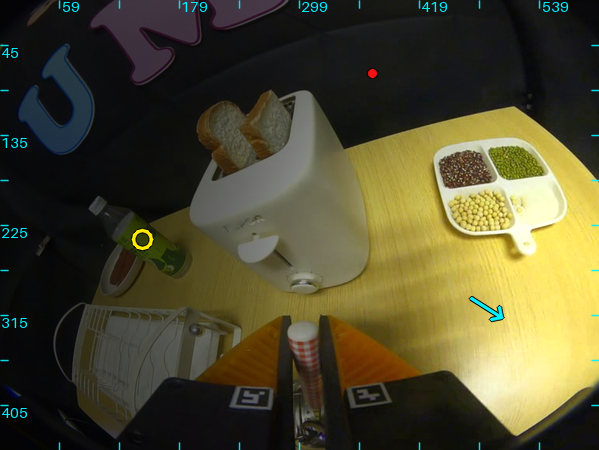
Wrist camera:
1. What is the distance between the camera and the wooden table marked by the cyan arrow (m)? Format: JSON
{"value_m": 0.164}
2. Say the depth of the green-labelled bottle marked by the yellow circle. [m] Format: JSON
{"value_m": 0.338}
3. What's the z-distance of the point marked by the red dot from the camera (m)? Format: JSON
{"value_m": 0.379}
